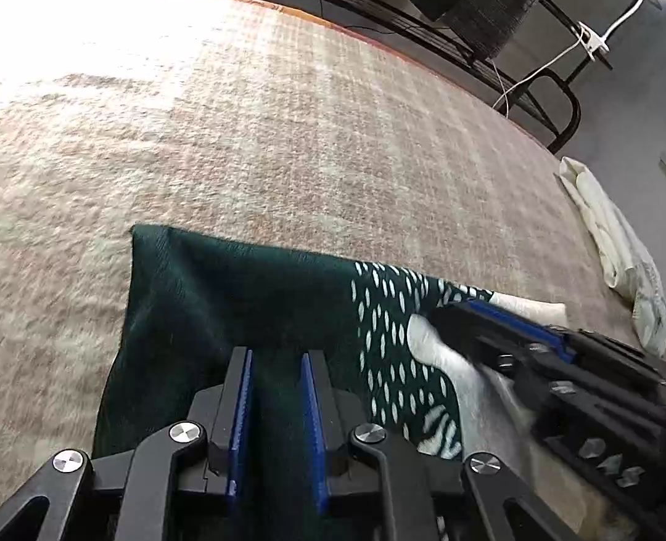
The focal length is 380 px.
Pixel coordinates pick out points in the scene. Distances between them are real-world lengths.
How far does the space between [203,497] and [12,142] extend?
0.579ft

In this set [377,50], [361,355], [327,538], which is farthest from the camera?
[377,50]

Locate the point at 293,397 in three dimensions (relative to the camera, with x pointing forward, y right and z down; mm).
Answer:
(123, -12, 43)

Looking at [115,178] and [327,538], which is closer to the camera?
[327,538]

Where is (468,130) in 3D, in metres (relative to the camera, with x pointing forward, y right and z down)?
(0.335, 0.136, -0.133)

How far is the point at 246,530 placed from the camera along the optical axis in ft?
0.309

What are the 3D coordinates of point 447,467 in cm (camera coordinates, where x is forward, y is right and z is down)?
(7.3, 2.7, 4.3)

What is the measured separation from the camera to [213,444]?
0.071 meters

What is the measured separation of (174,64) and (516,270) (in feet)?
0.866

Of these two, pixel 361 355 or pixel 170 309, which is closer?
pixel 170 309

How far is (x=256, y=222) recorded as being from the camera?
0.537ft

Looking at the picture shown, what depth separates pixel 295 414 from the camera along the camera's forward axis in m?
0.119

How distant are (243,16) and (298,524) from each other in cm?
35.9

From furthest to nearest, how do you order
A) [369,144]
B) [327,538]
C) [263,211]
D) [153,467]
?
[369,144] > [263,211] > [327,538] > [153,467]

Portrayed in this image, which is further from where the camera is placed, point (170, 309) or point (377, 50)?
point (377, 50)

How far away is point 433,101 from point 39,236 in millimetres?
341

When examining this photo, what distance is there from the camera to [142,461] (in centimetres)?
6.1

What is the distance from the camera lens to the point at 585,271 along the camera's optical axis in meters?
0.318

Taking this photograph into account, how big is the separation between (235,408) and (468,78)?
1291 mm

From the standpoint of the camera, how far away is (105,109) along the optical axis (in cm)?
15.8

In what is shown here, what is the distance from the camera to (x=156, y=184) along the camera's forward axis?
0.150 m

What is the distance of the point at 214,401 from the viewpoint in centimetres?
8.8

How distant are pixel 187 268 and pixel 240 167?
68 mm
